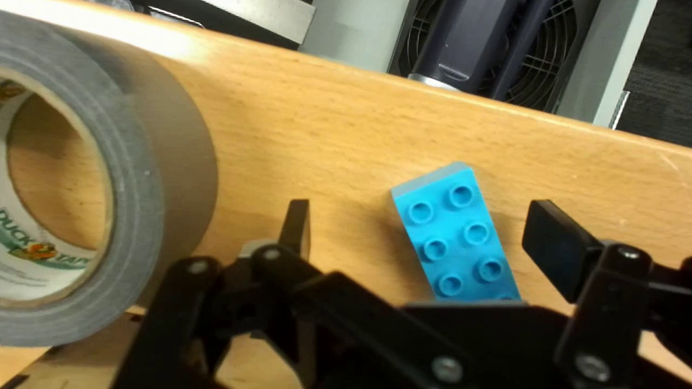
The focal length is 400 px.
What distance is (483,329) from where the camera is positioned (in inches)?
3.43

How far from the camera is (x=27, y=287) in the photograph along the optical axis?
15.2cm

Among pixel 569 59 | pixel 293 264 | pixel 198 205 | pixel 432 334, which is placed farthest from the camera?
pixel 569 59

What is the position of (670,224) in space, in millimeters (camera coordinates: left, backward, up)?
(-144, -178, -13)

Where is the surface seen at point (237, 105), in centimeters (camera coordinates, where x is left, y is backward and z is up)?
(4.8, -17.2, 3.9)

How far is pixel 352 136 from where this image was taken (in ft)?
0.568

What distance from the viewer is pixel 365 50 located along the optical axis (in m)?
0.334

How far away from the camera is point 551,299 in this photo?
186 millimetres

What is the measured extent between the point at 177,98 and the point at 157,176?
0.142ft

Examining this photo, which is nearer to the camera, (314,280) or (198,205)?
(314,280)

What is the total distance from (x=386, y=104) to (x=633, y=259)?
0.339ft

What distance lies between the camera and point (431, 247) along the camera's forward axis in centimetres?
16.9

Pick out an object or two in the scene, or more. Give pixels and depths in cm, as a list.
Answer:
- tape roll [172, 146]: 14.4 cm

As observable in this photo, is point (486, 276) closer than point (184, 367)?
No

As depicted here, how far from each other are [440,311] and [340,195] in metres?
0.094

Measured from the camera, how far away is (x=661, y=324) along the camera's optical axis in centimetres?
11.5

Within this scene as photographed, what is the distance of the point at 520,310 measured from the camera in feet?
0.308
